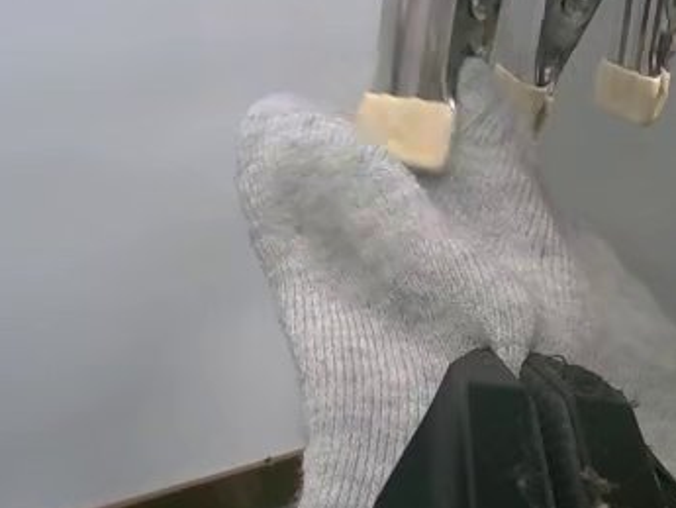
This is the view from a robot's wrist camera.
Measured point to point, the light grey sock located at (410,285) and point (316,291) are 13mm apart.
In this image, the depth of point (500,208) is roughly 124mm.
The light grey sock located at (410,285) lies at roughly 108mm from the camera.
The camera sees point (316,291) at a depth of 111mm.
